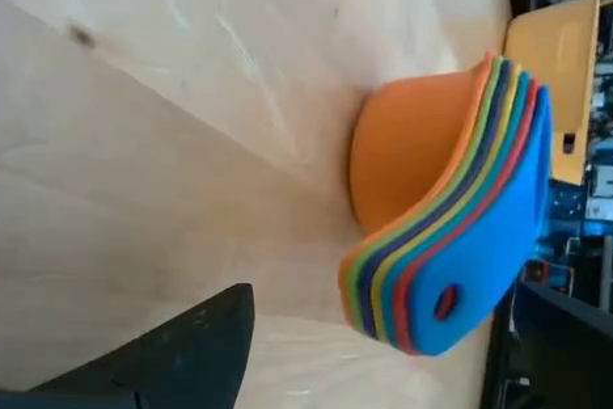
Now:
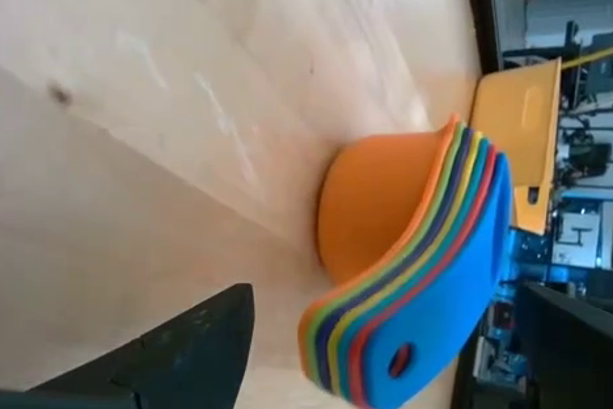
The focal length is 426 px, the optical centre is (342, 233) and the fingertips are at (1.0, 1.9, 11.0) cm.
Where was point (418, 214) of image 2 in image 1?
[457, 152]
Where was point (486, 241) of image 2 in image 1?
[529, 180]
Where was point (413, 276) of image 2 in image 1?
[455, 216]
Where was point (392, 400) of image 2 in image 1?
[439, 343]
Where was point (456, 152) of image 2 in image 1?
[495, 86]
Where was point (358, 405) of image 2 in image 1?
[404, 350]
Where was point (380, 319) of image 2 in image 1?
[423, 261]
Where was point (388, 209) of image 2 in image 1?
[423, 151]
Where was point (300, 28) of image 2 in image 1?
out of view
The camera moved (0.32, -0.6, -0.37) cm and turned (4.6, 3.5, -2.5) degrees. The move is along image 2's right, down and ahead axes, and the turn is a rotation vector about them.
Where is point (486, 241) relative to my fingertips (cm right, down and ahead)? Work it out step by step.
Match in image 1: (529, 180)
Lens distortion: small
Corrected for the turn = (529, 180) rotated by (-4.6, -3.5, 2.5) degrees = (499, 223)
Parallax in y = 223 − 241 = -18 px
Pixels from centre = 223 − 233 = -10 px
Depth = (focal length × move down − pixels from centre × move ahead) ÷ parallax = (426 × (-0.6) − (-10) × (-0.37)) ÷ (-18) = (-255.6 − 3.7) ÷ (-18) = -259.3 ÷ (-18) = 14.4 cm
Right of the camera = (x − centre x) × depth ÷ focal length = (486 − 342) × 14.4 ÷ 426 = 4.9 cm
Down from the camera = (y − centre y) × depth ÷ focal length = (241 − 233) × 14.4 ÷ 426 = 0.3 cm
From the fingertips = (right, down, depth) − fingertips = (4.9, 0.3, 14.4) − (1.0, 1.9, 11.0) = (3.9, -1.6, 3.4) cm
Between the fingers? no
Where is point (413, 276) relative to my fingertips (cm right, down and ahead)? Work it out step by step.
Match in image 1: (455, 216)
Lens distortion: small
Corrected for the turn = (455, 216) rotated by (-4.6, -3.5, 2.5) degrees = (427, 255)
Parallax in y = 255 − 276 = -21 px
Pixels from centre = 255 − 233 = 22 px
Depth = (focal length × move down − pixels from centre × move ahead) ÷ parallax = (426 × (-0.6) − 22 × (-0.37)) ÷ (-21) = (-255.6 − (-8.14)) ÷ (-21) = -247.46 ÷ (-21) = 11.8 cm
Right of the camera = (x − centre x) × depth ÷ focal length = (413 − 342) × 11.8 ÷ 426 = 2.0 cm
Down from the camera = (y − centre y) × depth ÷ focal length = (276 − 233) × 11.8 ÷ 426 = 1.2 cm
From the fingertips = (right, down, depth) − fingertips = (2.0, 1.2, 11.8) − (1.0, 1.9, 11.0) = (1.0, -0.7, 0.8) cm
Between the fingers? maybe
